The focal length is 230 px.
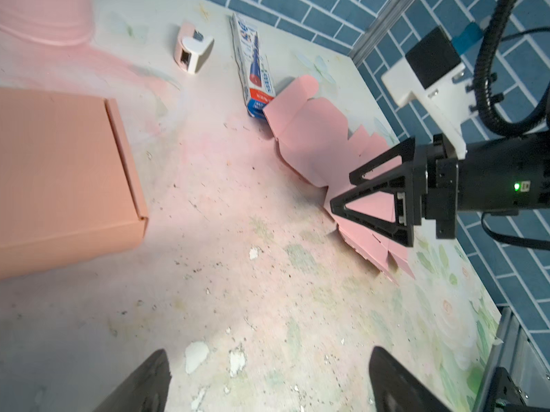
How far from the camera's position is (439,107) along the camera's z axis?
198 millimetres

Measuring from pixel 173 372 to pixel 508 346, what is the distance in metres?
0.66

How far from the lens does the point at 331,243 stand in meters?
0.32

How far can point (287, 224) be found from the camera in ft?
0.94

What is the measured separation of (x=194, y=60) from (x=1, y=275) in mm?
273

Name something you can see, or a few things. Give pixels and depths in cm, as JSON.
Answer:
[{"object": "flat pink box blank", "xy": [317, 142], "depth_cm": 40.9}]

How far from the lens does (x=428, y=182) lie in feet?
0.64

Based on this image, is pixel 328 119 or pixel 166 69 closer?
pixel 166 69

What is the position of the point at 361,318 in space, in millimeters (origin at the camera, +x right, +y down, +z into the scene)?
(107, 132, 284)

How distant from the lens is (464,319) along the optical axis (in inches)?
16.63

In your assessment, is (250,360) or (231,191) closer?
(250,360)

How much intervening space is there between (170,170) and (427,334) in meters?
0.41

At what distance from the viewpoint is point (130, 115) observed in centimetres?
23.6

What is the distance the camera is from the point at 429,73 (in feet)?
0.63

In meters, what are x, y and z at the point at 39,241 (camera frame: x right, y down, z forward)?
(-0.131, 0.018, 0.123)

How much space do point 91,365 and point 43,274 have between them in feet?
0.21

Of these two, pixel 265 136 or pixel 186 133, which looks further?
pixel 265 136

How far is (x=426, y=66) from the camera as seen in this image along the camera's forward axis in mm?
192
